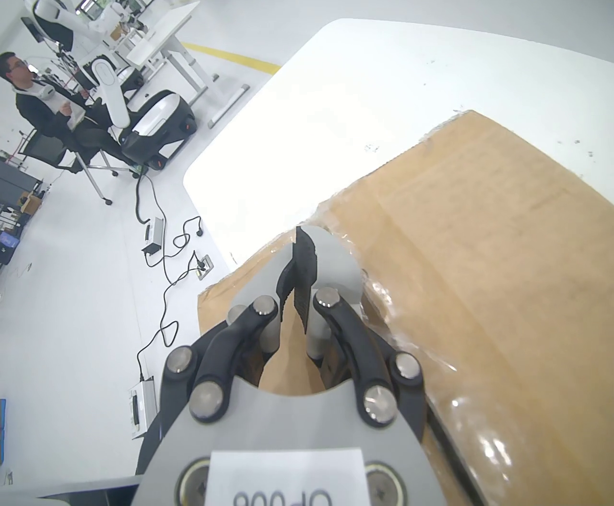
Q: Which is farther away in this picture, pixel (449, 207) or pixel (265, 41)?
A: Between pixel (449, 207) and pixel (265, 41), the object deeper in the scene is pixel (265, 41).
Q: Would you say pixel (97, 210) or pixel (383, 12) is farther from the camera?
A: Depth comparison of pixel (97, 210) and pixel (383, 12): the farther is pixel (97, 210).
Q: Determine whether pixel (58, 269) is positioned farther from the camera than pixel (220, 334). True or false?
A: true
Q: In this picture, how far from the camera is pixel (105, 200)? Answer in m.
A: Pixel (105, 200) sits 2.20 meters from the camera.
Q: How far would I have to move to get from pixel (105, 200) to pixel (383, 12) in a straight line? Answer in m.
A: The estimated distance from pixel (383, 12) to pixel (105, 200) is 2.84 meters.
Q: Tell me how far it is between pixel (97, 210) and pixel (220, 334). Answer in m.
A: In the real scene, pixel (97, 210) and pixel (220, 334) are separated by 3.04 meters, point to point.
